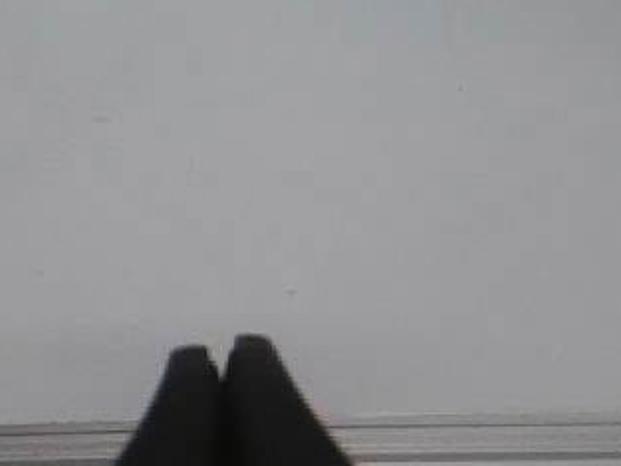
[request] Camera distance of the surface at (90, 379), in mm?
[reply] 270 millimetres.
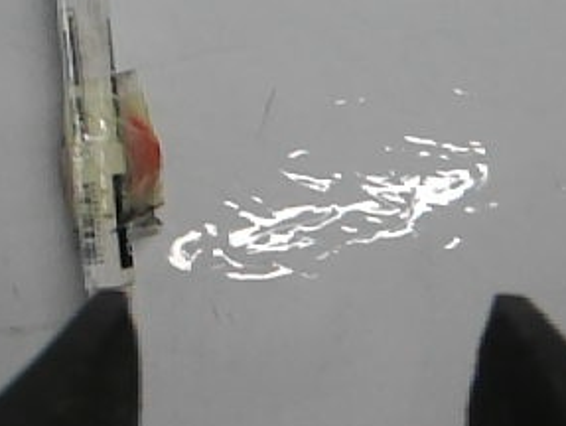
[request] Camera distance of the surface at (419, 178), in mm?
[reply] 325 millimetres.
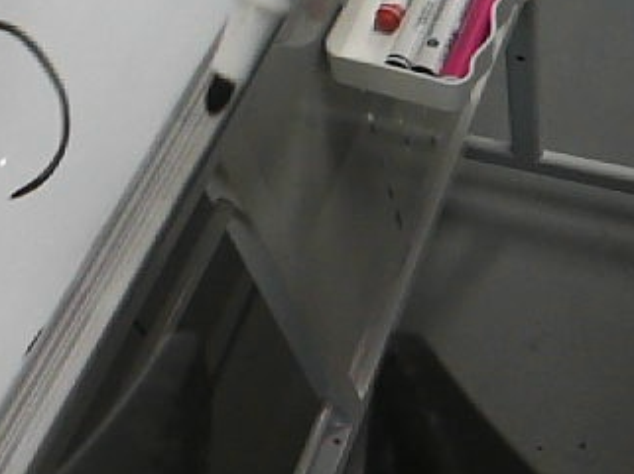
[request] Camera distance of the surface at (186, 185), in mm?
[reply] 335 millimetres.
